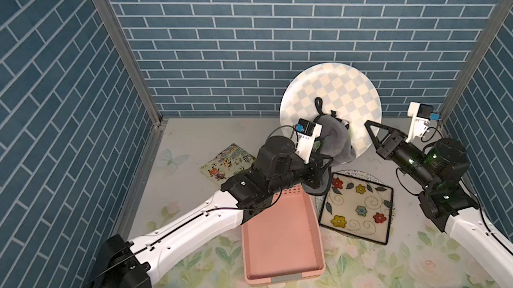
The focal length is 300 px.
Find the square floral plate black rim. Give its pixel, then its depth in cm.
(362, 208), 95.6 cm
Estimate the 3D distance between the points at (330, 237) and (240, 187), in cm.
46.0
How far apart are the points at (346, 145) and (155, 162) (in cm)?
73.8
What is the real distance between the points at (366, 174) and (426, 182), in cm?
42.3
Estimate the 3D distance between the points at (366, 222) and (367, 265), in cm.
12.4
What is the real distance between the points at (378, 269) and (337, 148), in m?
0.41
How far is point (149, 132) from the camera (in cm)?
124.0
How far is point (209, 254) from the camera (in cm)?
87.7
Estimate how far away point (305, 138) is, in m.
0.65
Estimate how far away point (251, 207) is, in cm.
55.0
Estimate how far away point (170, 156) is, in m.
1.11
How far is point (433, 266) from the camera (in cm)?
86.2
